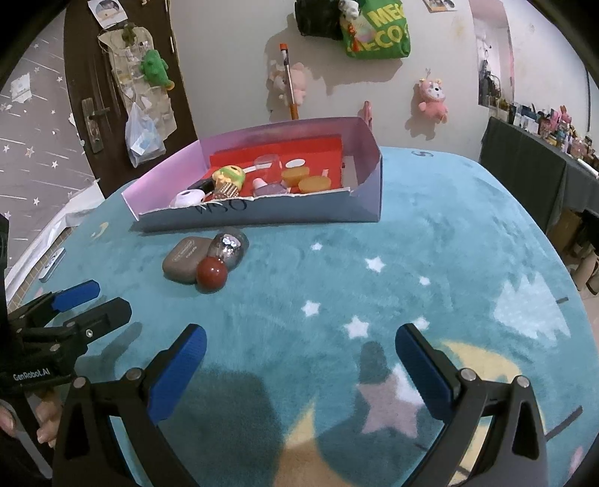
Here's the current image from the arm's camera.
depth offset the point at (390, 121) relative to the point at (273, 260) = 83 cm.
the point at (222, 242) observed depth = 18 cm.
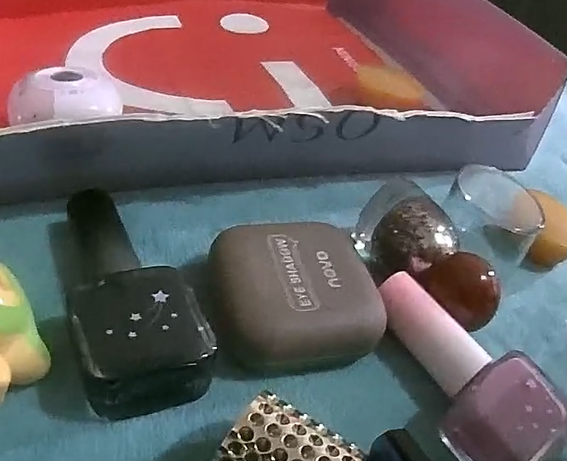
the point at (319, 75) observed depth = 30 cm.
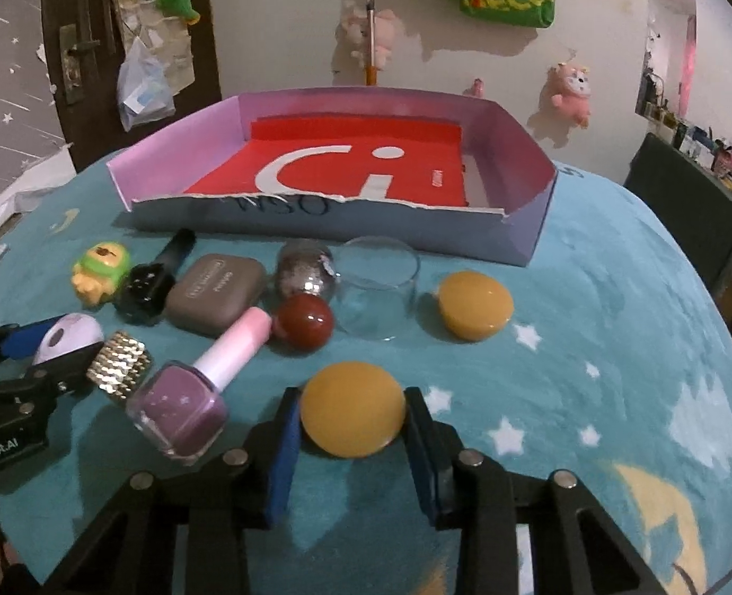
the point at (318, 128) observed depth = 34 cm.
